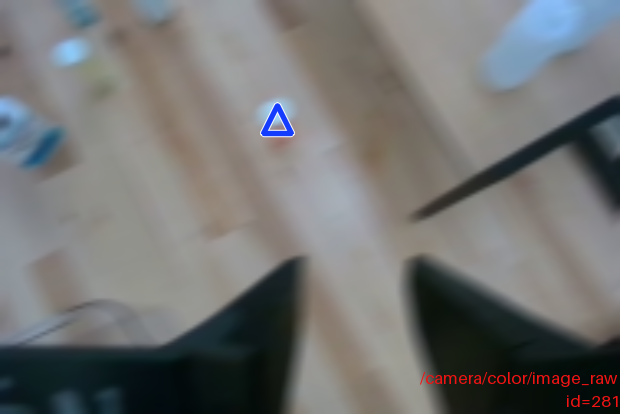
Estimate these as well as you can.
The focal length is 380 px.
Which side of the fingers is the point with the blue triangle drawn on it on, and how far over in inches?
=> 2.0in left.
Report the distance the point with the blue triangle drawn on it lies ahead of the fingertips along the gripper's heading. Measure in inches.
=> 10.4in.
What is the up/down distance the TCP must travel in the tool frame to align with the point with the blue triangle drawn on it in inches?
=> 0.4in up.
